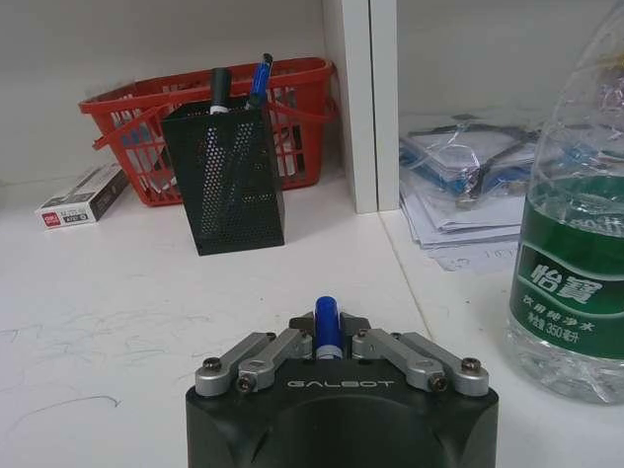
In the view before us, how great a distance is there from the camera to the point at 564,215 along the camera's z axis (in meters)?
0.140

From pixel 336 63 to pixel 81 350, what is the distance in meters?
0.314

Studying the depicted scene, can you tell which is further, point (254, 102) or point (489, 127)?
point (489, 127)

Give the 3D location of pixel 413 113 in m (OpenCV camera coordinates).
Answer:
(0.141, -0.169, 0.542)

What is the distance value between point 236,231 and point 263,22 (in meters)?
0.313

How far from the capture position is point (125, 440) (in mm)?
177

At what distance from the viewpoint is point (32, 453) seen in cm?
17.6

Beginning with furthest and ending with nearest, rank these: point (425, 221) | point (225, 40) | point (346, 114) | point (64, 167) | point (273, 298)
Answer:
point (64, 167)
point (225, 40)
point (346, 114)
point (425, 221)
point (273, 298)

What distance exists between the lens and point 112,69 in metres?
0.498

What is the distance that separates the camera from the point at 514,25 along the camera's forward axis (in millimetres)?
494

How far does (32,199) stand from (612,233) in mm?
594

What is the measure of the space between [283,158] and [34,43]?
369mm

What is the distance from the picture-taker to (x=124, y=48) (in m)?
0.487

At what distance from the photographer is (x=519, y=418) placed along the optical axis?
165mm

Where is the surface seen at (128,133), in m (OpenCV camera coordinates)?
(-0.172, -0.094, 0.362)

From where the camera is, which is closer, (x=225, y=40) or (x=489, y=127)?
(x=489, y=127)

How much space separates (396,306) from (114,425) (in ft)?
0.536

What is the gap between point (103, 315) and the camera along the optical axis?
26.2 centimetres

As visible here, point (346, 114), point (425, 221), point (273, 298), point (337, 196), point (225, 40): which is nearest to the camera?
point (273, 298)

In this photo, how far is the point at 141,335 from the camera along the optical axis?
0.240m

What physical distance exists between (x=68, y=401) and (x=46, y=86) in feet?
1.544

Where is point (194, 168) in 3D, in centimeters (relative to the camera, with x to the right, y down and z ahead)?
(-8.6, -4.8, 28.1)

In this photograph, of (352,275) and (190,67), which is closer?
(352,275)
